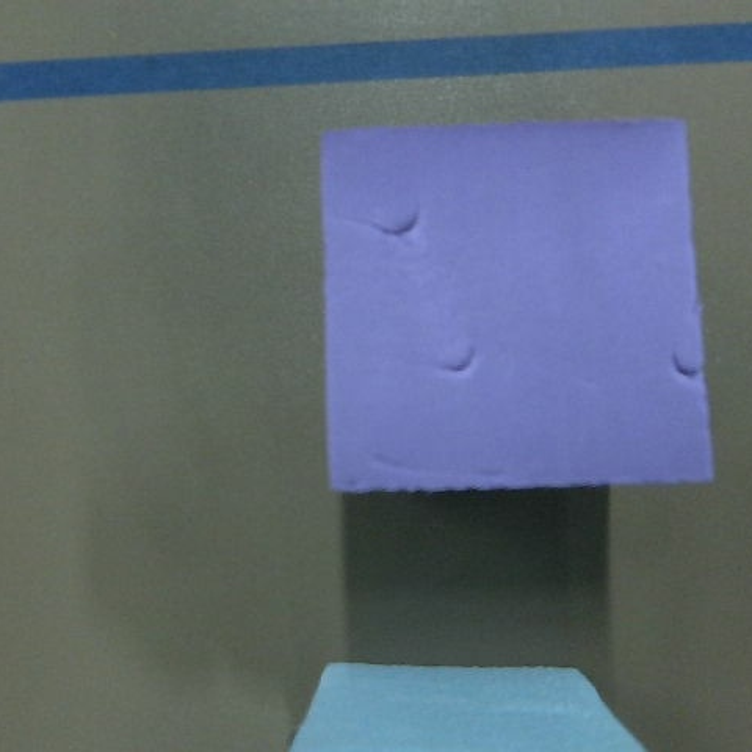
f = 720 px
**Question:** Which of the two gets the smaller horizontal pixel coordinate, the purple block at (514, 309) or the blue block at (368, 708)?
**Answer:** the blue block

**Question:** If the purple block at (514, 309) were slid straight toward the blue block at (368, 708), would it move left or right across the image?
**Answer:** left

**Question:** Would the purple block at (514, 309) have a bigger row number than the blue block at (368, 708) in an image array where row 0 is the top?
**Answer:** no

